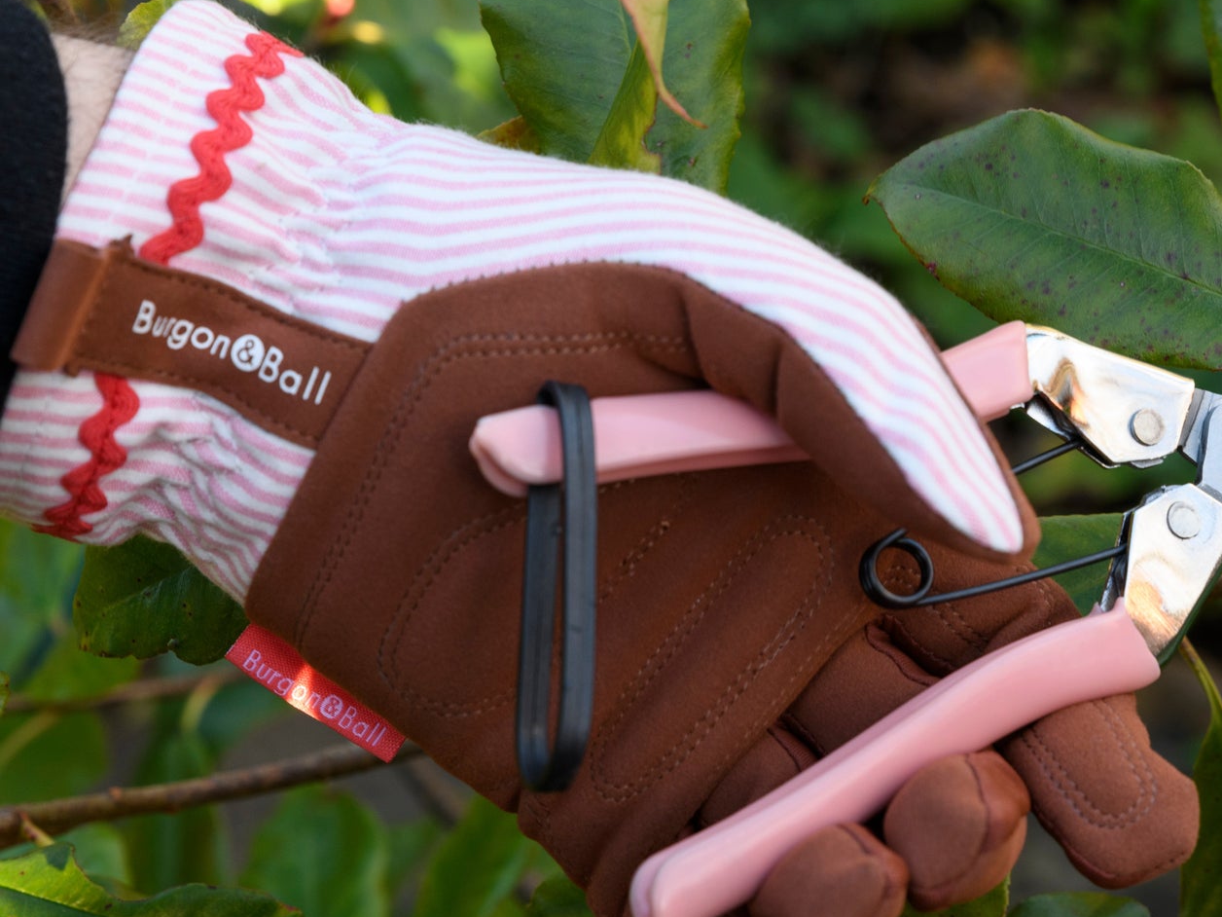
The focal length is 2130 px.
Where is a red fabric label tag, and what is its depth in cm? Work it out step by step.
Position in the image: (311, 691)
Endpoints: (236, 639), (397, 751)
Size in the image = sqrt((397 - 236)^2 + (751 - 639)^2) = 196 px
Real size: about 3.4 cm
Distance = focal length * real size / size in the image = 2130 * 3.4 / 196 = 36.9 cm
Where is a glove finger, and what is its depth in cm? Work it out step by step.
Position in the image: (1066, 743)
Endpoints: (945, 571), (1169, 867)
Size in the image = sqrt((1169 - 945)^2 + (867 - 571)^2) = 371 px
Real size: about 5.7 cm
Distance = focal length * real size / size in the image = 2130 * 5.7 / 371 = 32.7 cm
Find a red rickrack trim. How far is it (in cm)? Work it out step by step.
Position in the image: (161, 252)
Endpoints: (59, 534), (266, 33)
Size in the image = sqrt((266 - 59)^2 + (534 - 33)^2) = 542 px
Real size: about 8.5 cm
Distance = focal length * real size / size in the image = 2130 * 8.5 / 542 = 33.4 cm
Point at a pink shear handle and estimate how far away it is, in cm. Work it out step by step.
Position in the image: (713, 422)
Endpoints: (477, 460), (1029, 372)
Size in the image = sqrt((1029 - 477)^2 + (460 - 372)^2) = 559 px
Real size: about 8.6 cm
Distance = focal length * real size / size in the image = 2130 * 8.6 / 559 = 32.8 cm
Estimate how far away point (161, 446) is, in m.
0.343
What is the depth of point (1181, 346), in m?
0.388
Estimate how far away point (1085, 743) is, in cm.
32.9
